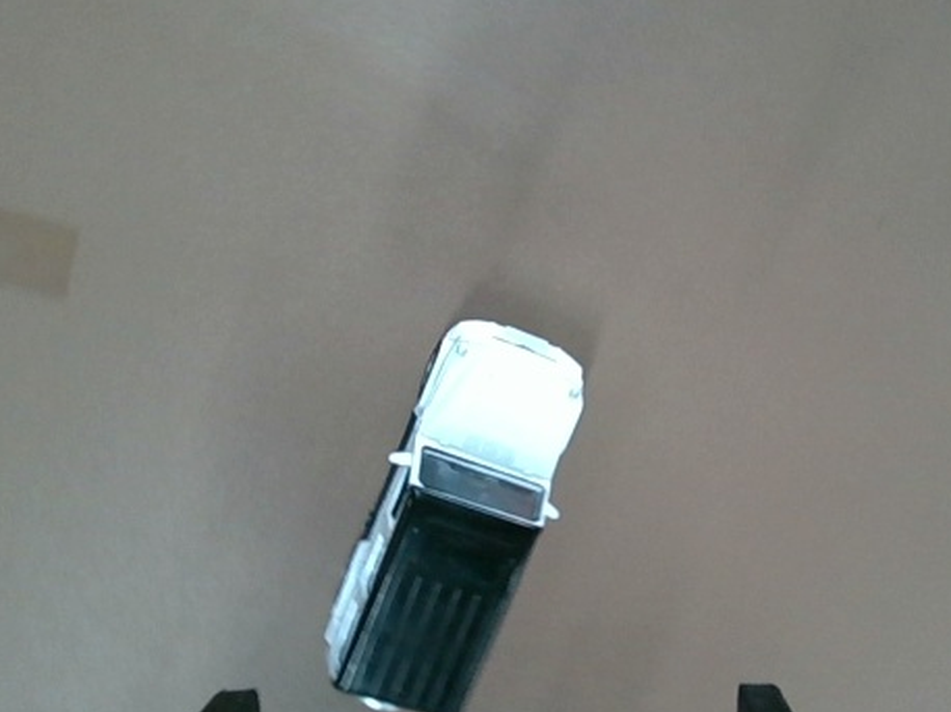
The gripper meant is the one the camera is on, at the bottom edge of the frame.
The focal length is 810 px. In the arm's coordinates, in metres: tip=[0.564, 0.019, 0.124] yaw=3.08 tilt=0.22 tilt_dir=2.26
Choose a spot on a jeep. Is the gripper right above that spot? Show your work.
Jeep: at (455, 526)
Going straight down, the gripper lands at: (476, 528)
Error right in the picture: about -0.006 m
Error up in the picture: about 0.002 m
Picture right, in the arm's axes = (cos(yaw), sin(yaw)) = (cos(3.08), sin(3.08)) = (-0.998, 0.062)
Picture up, in the arm's axes = (-sin(yaw), cos(yaw)) = (-0.062, -0.998)
Move = error right * picture right + error up * picture up = -0.006 * (-0.998, 0.062) + 0.002 * (-0.062, -0.998) = (0.006, -0.002) m
Goal = tip + move = (0.564, 0.019) + (0.006, -0.002) = (0.570, 0.017) m
Length of the move = sqrt(0.006^2 + (-0.002)^2) = 0.006 m
Lined up (within 0.02 m)? 0.006 < 0.02, so yes
